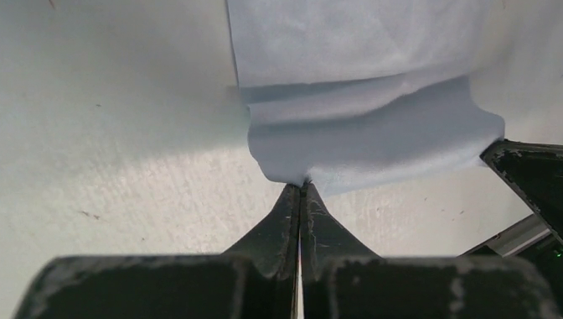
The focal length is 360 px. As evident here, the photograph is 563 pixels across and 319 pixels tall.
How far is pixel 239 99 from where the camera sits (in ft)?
0.498

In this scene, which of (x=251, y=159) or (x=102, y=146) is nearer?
(x=102, y=146)

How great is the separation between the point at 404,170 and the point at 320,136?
0.159 feet

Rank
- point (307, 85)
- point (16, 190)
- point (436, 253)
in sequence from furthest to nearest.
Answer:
point (436, 253), point (307, 85), point (16, 190)

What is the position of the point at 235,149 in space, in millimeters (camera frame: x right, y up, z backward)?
(-21, 5, -163)

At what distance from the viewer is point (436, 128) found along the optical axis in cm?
19.1

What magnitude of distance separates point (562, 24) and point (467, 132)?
0.364ft

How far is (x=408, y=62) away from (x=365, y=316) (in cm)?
17.2

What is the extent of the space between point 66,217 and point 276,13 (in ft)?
0.378

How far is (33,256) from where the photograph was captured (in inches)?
5.91

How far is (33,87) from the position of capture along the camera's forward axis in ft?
0.397

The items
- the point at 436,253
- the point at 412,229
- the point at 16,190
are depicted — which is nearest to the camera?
the point at 16,190

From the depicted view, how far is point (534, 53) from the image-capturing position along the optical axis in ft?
0.713

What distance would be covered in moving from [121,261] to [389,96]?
17.2 centimetres

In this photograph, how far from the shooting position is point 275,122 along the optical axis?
163 millimetres

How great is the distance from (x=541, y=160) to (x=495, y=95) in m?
0.063

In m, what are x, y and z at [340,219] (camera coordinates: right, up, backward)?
(0.036, -0.036, -0.216)

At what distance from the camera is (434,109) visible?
19.7 cm

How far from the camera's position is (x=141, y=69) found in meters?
0.131

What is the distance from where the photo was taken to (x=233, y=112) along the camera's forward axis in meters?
0.154

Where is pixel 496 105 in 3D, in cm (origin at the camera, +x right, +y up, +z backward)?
(14.2, 3.6, -22.6)

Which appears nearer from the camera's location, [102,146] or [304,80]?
[102,146]

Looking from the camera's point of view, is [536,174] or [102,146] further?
[536,174]
